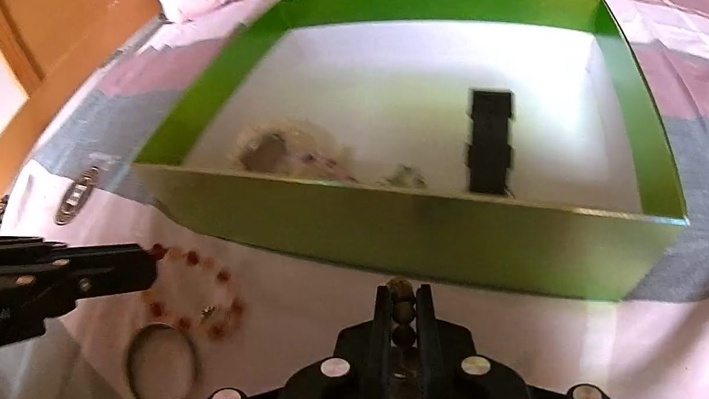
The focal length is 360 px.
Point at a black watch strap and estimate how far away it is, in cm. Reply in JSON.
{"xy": [490, 143], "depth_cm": 15.4}
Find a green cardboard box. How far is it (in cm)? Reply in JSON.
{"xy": [411, 227], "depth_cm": 14.1}
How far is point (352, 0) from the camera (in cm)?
26.2
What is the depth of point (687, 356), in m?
0.13
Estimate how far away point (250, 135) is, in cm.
20.6
